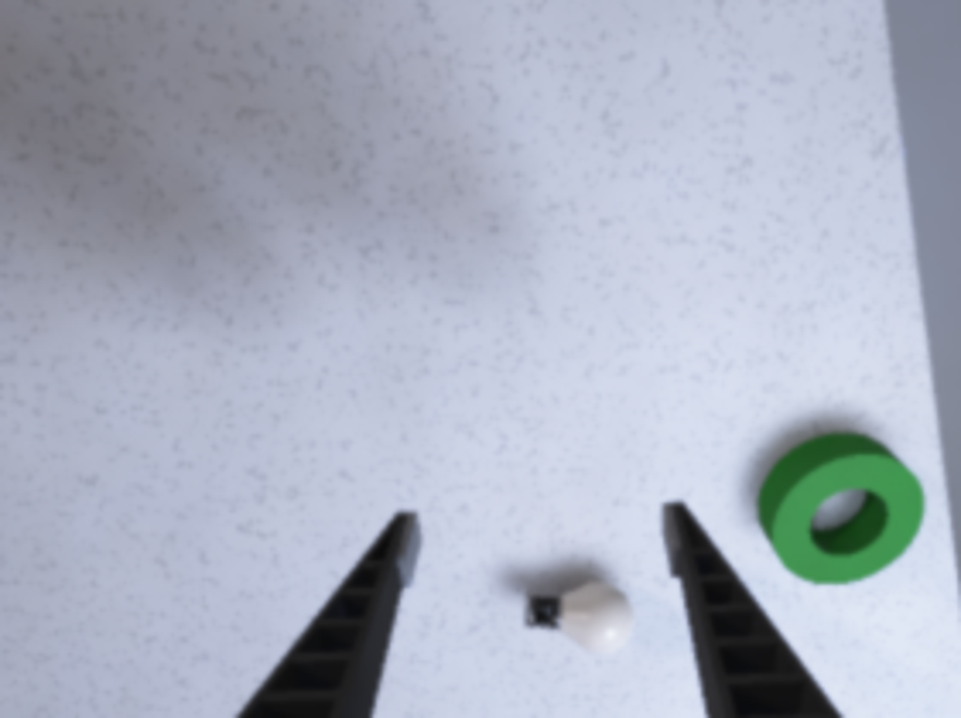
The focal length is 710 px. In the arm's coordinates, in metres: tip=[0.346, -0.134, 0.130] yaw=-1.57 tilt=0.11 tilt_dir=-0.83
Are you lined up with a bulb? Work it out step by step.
Bulb: at (583, 617)
Where the gripper would land: (528, 393)
Offset right in the picture ≈ 0.016 m
Offset up in the picture ≈ -0.089 m
Picture right, in the arm's axes = (cos(yaw), sin(yaw)) = (cos(-1.57), sin(-1.57)) = (0.001, -1.000)
Picture up, in the arm's axes = (-sin(yaw), cos(yaw)) = (1.000, 0.001)
Move = offset right × picture right + offset up × picture up = 0.016 × (0.001, -1.000) + (-0.089) × (1.000, 0.001) = (-0.089, -0.016) m
Goal = tip + move = (0.346, -0.134) + (-0.089, -0.016) = (0.257, -0.150) m
Length of the move = √((-0.089)² + (-0.016)²) = 0.090 m
Lined up (within 0.02 m)? 0.090 ≥ 0.02, so no
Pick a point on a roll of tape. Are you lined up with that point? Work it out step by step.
Roll of tape: at (856, 535)
Where the gripper would land: (528, 393)
Offset right in the picture ≈ 0.132 m
Offset up in the picture ≈ -0.070 m
Picture right, in the arm's axes = (cos(yaw), sin(yaw)) = (cos(-1.57), sin(-1.57)) = (0.001, -1.000)
Picture up, in the arm's axes = (-sin(yaw), cos(yaw)) = (1.000, 0.001)
Move = offset right × picture right + offset up × picture up = 0.132 × (0.001, -1.000) + (-0.070) × (1.000, 0.001) = (-0.070, -0.132) m
Goal = tip + move = (0.346, -0.134) + (-0.070, -0.132) = (0.276, -0.266) m
Length of the move = √((-0.070)² + (-0.132)²) = 0.149 m
Lined up (within 0.02 m)? 0.149 ≥ 0.02, so no
